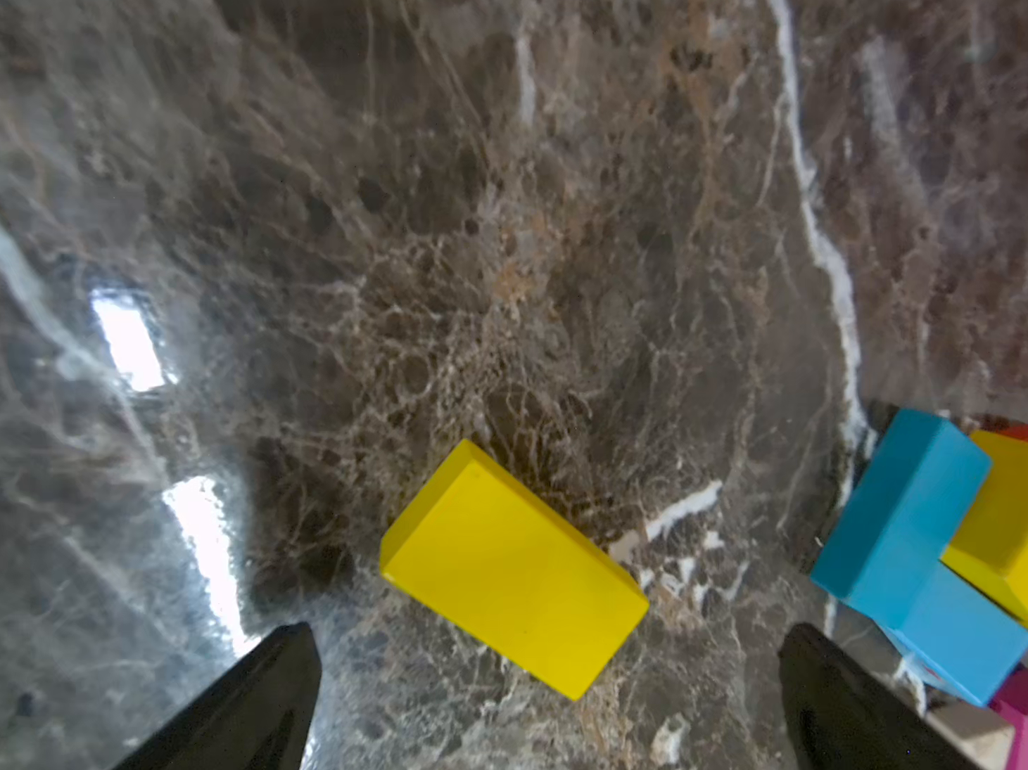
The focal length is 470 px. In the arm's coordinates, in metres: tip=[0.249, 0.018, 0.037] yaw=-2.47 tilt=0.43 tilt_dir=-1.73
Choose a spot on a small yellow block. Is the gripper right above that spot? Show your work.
Small yellow block: pixel (480, 551)
Spot straight below the gripper: (523, 605)
Offset right in the image ~ -0.010 m
Offset up in the image ~ 0.015 m
Image right, in the arm's axes = (cos(yaw), sin(yaw)) = (cos(-2.47), sin(-2.47)) = (-0.783, -0.622)
Image up, in the arm's axes = (-sin(yaw), cos(yaw)) = (0.622, -0.783)
Move = offset right * image right + offset up * image up = -0.010 * (-0.783, -0.622) + 0.015 * (0.622, -0.783) = (0.017, -0.006) m
Goal = tip + move = (0.249, 0.018) + (0.017, -0.006) = (0.266, 0.012) m
Length of the move = sqrt(0.017**2 + (-0.006)**2) = 0.018 m
Lined up (within 0.02 m)? 0.018 < 0.02, so yes
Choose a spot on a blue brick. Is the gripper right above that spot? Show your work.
Blue brick: pixel (907, 508)
Spot straight below the gripper: (523, 605)
Offset right in the image ~ 0.119 m
Offset up in the image ~ 0.006 m
Image right, in the arm's axes = (cos(yaw), sin(yaw)) = (cos(-2.47), sin(-2.47)) = (-0.783, -0.622)
Image up, in the arm's axes = (-sin(yaw), cos(yaw)) = (0.622, -0.783)
Move = offset right * image right + offset up * image up = 0.119 * (-0.783, -0.622) + 0.006 * (0.622, -0.783) = (-0.089, -0.079) m
Goal = tip + move = (0.249, 0.018) + (-0.089, -0.079) = (0.160, -0.061) m
Length of the move = sqrt((-0.089)**2 + (-0.079)**2) = 0.119 m
Lined up (within 0.02 m)? 0.119 >= 0.02, so no
